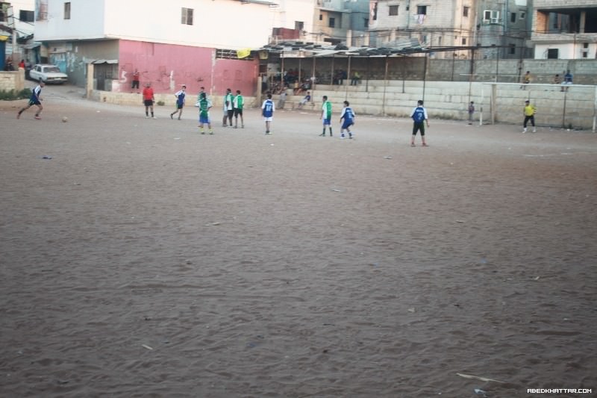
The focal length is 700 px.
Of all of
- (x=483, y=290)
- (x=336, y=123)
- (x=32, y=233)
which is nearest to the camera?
(x=483, y=290)

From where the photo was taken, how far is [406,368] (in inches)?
186

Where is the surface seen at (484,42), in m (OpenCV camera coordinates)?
(15.38, -12.89, 57.78)

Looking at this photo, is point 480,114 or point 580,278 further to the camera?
point 480,114

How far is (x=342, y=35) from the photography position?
72000mm

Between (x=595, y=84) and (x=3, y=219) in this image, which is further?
(x=595, y=84)

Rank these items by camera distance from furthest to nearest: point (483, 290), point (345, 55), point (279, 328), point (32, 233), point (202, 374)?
point (345, 55) > point (32, 233) > point (483, 290) > point (279, 328) > point (202, 374)

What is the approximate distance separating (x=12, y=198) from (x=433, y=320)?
725 cm

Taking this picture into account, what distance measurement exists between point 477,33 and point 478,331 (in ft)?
185

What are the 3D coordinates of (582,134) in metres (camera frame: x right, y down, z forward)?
(12.92, -2.92, 31.83)

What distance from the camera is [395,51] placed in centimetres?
4284

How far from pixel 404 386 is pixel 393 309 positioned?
61.8 inches

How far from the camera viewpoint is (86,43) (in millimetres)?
49719

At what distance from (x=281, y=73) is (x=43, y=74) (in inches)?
668

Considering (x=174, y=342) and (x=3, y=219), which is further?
(x=3, y=219)

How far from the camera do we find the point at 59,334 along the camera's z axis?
16.8 ft

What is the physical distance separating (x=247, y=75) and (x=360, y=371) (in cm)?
5027

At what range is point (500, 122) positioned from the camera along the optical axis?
3856cm

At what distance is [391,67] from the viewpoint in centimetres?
4728

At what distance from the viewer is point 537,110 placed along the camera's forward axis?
36656 mm

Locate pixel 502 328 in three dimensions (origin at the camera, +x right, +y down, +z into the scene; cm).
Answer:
(164, 104, 562)

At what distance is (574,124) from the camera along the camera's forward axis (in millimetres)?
35031

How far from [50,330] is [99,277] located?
142 cm
